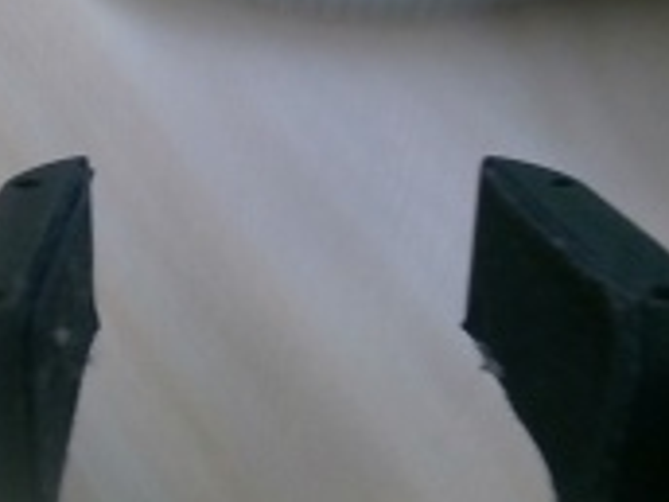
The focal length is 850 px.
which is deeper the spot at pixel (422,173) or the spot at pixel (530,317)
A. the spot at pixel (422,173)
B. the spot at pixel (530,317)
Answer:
A.
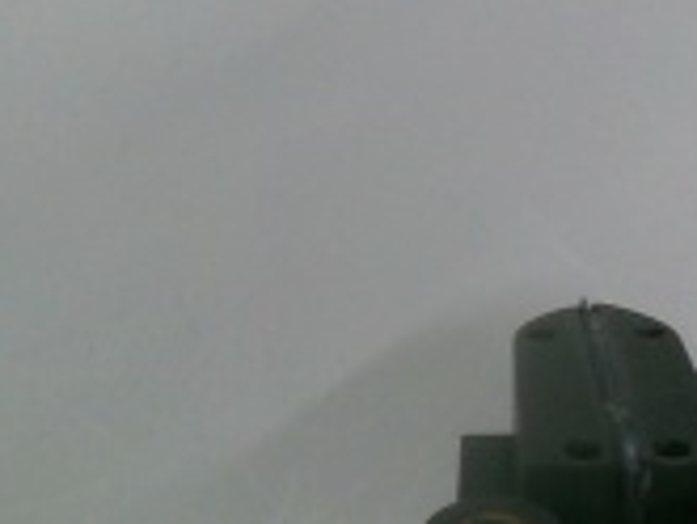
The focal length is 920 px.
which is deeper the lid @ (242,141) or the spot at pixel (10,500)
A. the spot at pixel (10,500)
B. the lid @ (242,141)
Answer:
B.
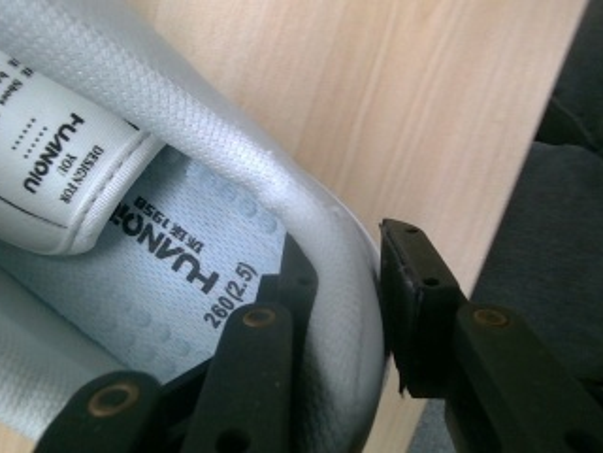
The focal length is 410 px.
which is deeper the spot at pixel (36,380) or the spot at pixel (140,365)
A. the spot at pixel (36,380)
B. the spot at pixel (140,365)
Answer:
B.
